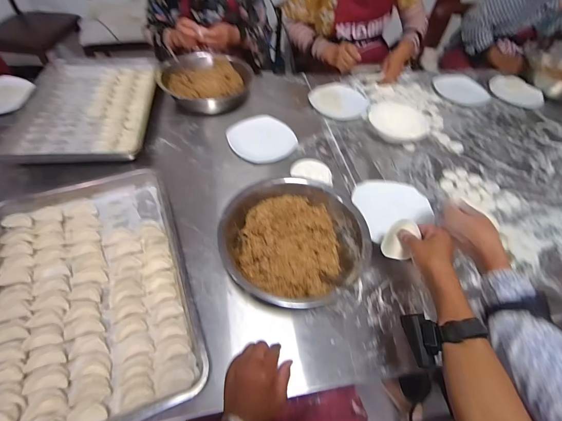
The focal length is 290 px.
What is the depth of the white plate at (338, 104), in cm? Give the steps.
Edges: (308, 93), (366, 112)
Actual span ≈ 20.8 cm
Apparent span = √((366 − 308)² + (112 − 93)²) = 61 px
Depth = focal length × actual span ÷ apparent span = 290 × 20.8 ÷ 61 = 98.9 cm
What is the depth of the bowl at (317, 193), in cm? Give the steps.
Edges: (217, 244), (372, 244)
Actual span ≈ 31.6 cm
Apparent span = 372 − 217 = 155 px
Depth = focal length × actual span ÷ apparent span = 290 × 31.6 ÷ 155 = 59.1 cm
